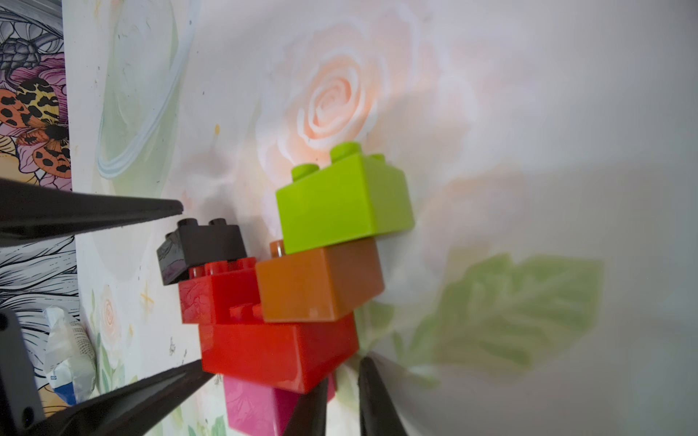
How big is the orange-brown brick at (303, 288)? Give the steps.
Actual size ≈ 4.6 cm
Endpoints: (260, 297), (381, 273)
Apparent size = √((381 - 260)² + (297 - 273)²) = 123 px
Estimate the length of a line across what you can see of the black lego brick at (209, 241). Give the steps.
Actual size ≈ 4.8 cm
Endpoints: (158, 257), (240, 232)
Apparent size = √((240 - 158)² + (257 - 232)²) = 86 px
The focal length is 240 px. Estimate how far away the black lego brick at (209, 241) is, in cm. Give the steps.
Depth = focal length · actual size / apparent size = 240 · 4.8 / 86 = 13.4 cm
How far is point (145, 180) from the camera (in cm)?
22.9
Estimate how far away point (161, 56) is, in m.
0.198
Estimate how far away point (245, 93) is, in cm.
13.9
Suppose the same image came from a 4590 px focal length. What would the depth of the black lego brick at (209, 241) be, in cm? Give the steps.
Depth = focal length · actual size / apparent size = 4590 · 4.8 / 86 = 256.2 cm
